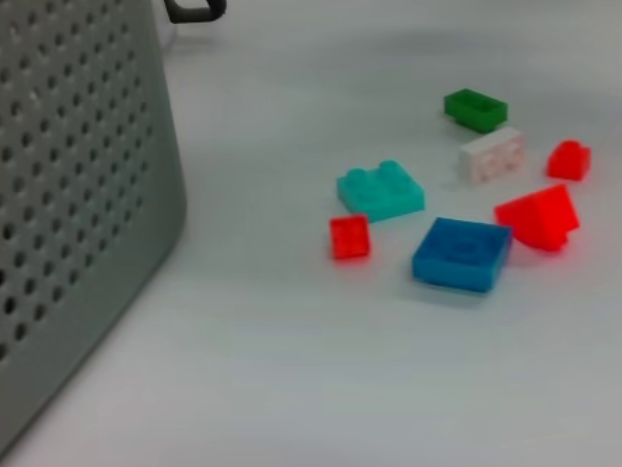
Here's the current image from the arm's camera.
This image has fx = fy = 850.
I'd like the distance from the camera to the spot at (45, 170).
=> Maybe 10.8 inches.
Which is further off, the spot at (94, 449) or the spot at (381, 111)?
=> I'd go with the spot at (381, 111).
Which object has the greater depth, the spot at (20, 299) or the spot at (299, 345)?
=> My answer is the spot at (299, 345).
Please report the distance between the lens and the spot at (170, 462).
=> The spot at (170, 462) sits about 10.6 inches away.
I'd like the distance from the camera to the spot at (440, 334).
=> Its depth is about 12.1 inches.
